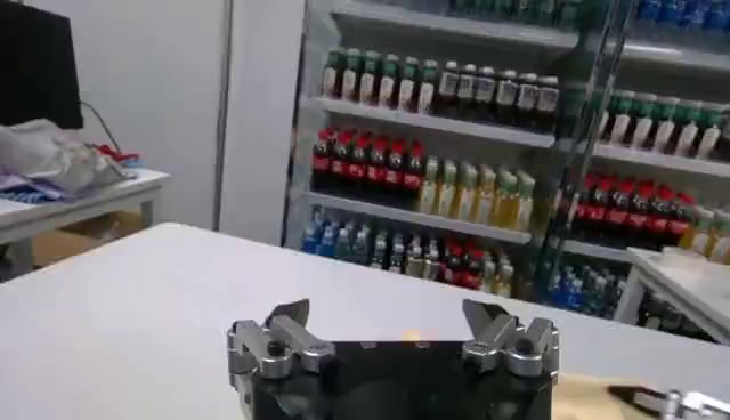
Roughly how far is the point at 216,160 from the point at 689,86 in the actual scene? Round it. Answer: They're about 87 in apart.
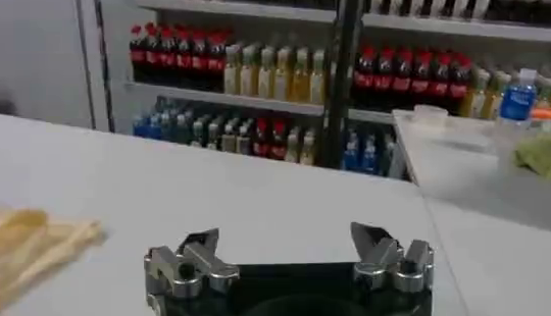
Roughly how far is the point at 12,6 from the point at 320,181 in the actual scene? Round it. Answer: They're about 99 in apart.
